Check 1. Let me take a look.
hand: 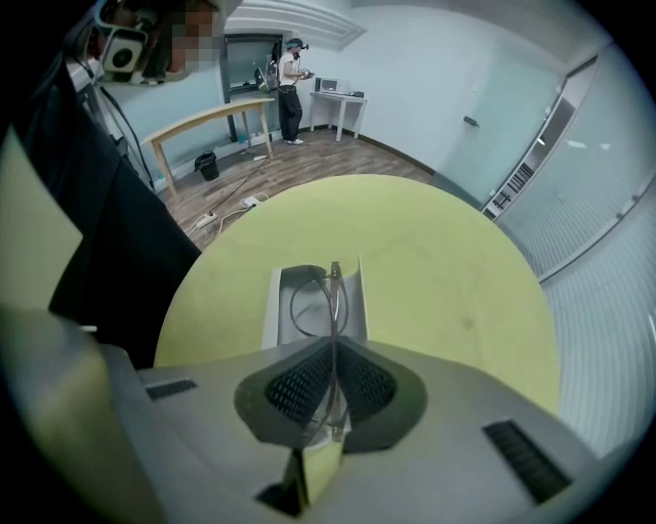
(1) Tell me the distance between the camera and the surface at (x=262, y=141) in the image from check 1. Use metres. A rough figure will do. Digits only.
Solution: 2.0
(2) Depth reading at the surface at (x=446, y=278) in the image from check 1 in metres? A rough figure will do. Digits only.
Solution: 0.2
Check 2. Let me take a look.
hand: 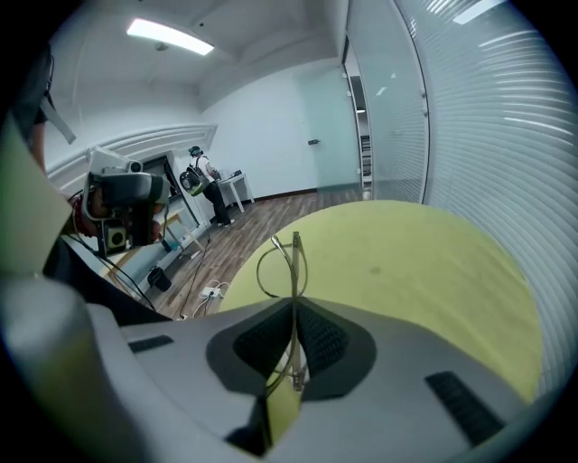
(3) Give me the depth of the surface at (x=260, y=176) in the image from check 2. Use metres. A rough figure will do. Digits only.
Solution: 2.9
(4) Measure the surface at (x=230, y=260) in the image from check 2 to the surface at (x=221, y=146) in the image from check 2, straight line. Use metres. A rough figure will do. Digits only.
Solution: 2.7
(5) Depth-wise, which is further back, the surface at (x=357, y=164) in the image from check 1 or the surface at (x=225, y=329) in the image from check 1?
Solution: surface at (x=357, y=164) in the image from check 1
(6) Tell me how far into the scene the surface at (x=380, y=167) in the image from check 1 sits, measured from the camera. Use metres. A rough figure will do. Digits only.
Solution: 1.9
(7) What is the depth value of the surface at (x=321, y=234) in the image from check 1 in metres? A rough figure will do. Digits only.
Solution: 0.2
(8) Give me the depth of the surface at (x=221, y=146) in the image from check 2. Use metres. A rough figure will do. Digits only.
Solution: 2.7
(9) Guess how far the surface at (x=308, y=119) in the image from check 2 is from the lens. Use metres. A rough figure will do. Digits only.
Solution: 2.0
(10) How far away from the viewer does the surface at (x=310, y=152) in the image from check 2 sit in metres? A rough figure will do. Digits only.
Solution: 2.4
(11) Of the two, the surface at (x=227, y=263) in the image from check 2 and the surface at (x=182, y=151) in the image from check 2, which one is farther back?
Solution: surface at (x=182, y=151) in the image from check 2
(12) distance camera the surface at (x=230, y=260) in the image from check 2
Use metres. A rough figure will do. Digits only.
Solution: 1.6
